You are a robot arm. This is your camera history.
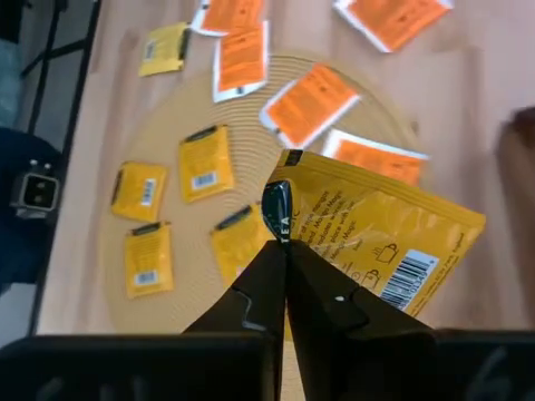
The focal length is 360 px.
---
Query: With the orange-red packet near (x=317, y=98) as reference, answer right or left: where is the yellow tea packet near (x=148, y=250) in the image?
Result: left
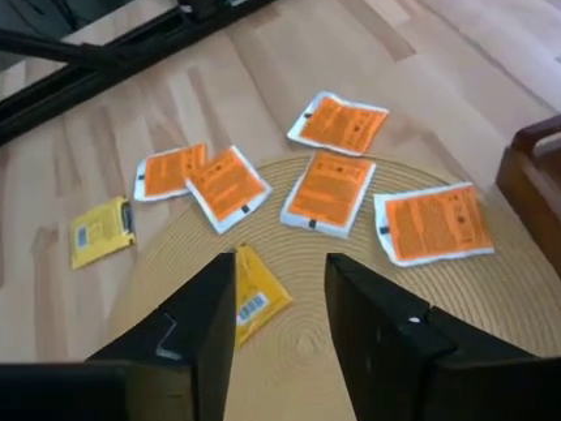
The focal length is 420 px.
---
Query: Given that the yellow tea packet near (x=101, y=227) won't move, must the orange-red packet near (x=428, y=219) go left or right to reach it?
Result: left
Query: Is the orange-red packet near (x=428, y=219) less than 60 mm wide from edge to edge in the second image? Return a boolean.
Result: false
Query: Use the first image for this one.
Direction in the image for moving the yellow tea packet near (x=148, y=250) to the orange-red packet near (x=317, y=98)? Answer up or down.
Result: up
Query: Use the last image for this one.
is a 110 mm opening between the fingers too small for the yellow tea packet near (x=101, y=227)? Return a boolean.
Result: false
